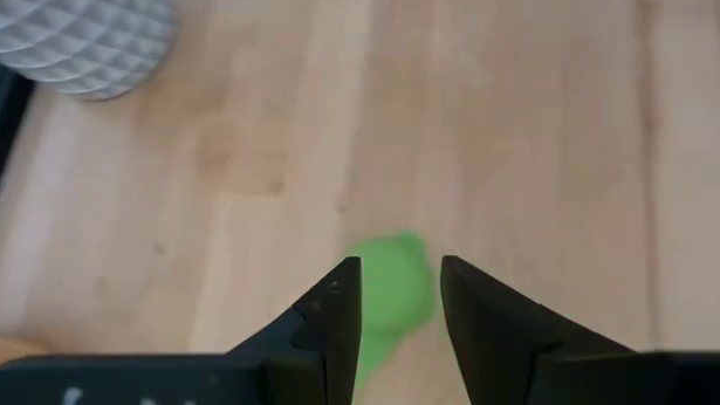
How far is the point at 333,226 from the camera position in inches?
10.08

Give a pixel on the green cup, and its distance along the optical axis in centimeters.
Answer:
(388,293), 20.8 centimeters

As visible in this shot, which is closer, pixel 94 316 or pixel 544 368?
pixel 544 368

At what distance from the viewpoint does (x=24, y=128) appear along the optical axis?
33.2 centimetres

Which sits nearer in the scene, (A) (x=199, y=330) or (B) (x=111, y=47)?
(A) (x=199, y=330)

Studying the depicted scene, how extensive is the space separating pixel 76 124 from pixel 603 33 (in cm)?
41.6

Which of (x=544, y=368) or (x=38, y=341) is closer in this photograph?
(x=544, y=368)

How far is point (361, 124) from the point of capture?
0.897 ft

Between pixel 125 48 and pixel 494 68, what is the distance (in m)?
0.276

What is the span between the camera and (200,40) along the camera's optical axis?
323mm

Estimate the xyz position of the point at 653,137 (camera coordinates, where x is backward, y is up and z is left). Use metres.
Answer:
(-0.233, 0.041, -0.184)

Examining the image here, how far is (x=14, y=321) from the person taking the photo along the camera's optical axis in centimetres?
28.2

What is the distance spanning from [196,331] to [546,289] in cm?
22.6

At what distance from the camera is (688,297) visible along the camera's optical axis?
0.206 meters

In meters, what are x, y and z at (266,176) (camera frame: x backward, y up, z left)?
(-0.276, 0.019, 0.068)

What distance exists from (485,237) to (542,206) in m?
0.041

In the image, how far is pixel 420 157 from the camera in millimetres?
258

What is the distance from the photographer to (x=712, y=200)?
0.712 feet
